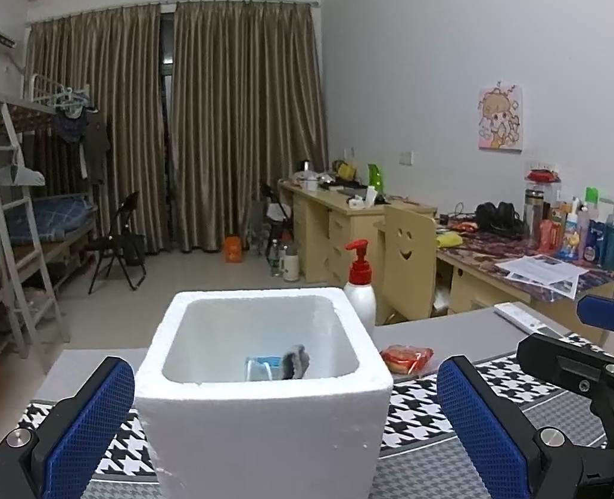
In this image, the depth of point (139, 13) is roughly 302.1cm.
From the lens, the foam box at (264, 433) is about 21.8cm away.
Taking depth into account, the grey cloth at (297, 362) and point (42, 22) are 458.0cm apart.
